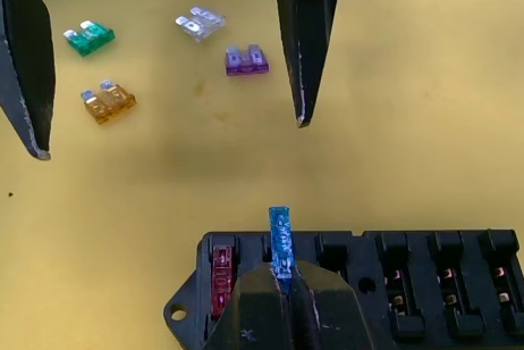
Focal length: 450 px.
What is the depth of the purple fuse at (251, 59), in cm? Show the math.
Actual span ≈ 1.7 cm
Opposite edges: (226, 62), (266, 58)
Span in the image = √((266 - 226)² + (62 - 58)²) = 40 px
Depth = focal length · actual span / span in the image = 450 · 1.7 / 40 = 19.1 cm
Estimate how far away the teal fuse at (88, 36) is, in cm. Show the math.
Actual span ≈ 1.8 cm
Opposite edges: (71, 46), (105, 27)
Span in the image = √((105 - 71)² + (46 - 27)²) = 39 px
Depth = focal length · actual span / span in the image = 450 · 1.8 / 39 = 20.8 cm
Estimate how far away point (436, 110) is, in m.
0.181
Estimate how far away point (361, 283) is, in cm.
12.6
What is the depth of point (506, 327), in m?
0.117
